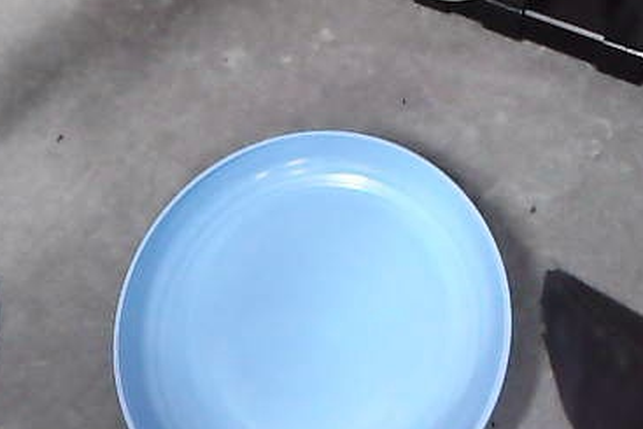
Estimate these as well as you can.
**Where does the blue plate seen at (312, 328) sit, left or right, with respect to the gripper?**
right

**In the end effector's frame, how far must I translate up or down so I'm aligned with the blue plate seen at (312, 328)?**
17.4 cm down

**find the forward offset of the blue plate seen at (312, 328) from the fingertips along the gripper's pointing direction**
roughly 22.6 cm

